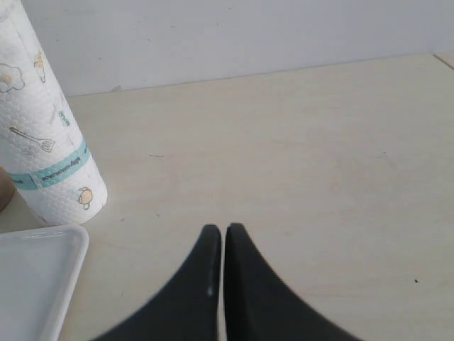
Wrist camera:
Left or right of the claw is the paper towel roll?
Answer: left
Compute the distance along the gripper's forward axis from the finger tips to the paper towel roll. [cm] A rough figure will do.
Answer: 22
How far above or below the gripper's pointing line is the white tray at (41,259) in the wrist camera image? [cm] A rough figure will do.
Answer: 15 down
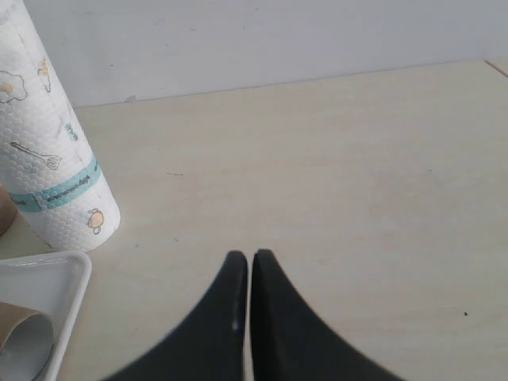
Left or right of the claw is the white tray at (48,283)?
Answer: left
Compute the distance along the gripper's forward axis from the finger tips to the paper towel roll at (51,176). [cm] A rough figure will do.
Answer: 22
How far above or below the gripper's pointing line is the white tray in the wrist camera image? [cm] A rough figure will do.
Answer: 15 down
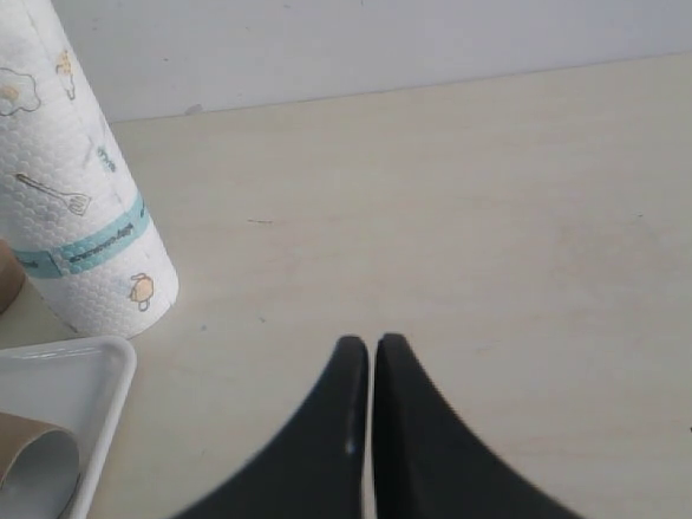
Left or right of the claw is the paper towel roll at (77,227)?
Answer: left
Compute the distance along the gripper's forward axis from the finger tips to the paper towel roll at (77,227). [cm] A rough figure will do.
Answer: 22
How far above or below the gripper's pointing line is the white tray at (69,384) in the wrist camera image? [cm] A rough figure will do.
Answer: 15 down
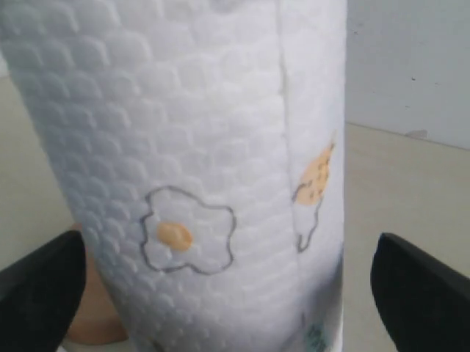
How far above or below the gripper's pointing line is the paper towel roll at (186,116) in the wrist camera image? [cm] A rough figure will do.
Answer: 6 up
